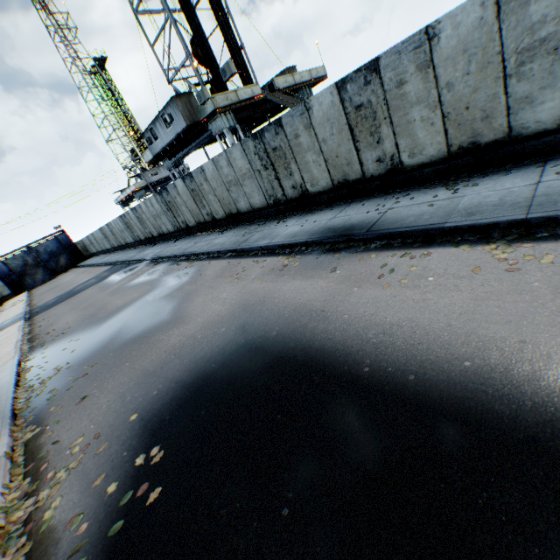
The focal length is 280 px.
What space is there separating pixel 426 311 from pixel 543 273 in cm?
149

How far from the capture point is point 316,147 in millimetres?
9547

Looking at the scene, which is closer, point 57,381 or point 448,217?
point 448,217

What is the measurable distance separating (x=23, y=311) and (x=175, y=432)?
26.5 meters

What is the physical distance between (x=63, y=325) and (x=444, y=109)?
1634 centimetres

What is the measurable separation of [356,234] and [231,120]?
54.6 feet

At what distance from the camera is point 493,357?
2.92 metres

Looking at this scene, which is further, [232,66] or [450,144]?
[232,66]

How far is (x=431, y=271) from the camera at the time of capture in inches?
183

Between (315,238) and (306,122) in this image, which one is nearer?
(315,238)

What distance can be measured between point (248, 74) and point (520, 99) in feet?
73.9

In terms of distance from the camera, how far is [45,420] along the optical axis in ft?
19.1

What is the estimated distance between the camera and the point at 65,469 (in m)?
4.23

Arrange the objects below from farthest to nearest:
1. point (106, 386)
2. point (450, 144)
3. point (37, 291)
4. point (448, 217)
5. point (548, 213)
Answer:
point (37, 291), point (450, 144), point (106, 386), point (448, 217), point (548, 213)

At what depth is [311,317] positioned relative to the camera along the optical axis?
195 inches

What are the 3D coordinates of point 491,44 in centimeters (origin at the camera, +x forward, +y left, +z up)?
(570, -430, 480)

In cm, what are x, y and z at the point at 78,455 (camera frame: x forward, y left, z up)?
(438, 316, -275)

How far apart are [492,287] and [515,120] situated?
15.8 ft

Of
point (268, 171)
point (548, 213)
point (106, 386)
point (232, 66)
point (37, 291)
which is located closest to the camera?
point (548, 213)

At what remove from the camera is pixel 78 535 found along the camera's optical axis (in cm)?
317

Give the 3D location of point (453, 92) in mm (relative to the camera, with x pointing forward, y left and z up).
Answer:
(6484, -4022, 4347)

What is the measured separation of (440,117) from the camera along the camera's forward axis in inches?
272

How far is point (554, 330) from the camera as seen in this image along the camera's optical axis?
9.50 feet
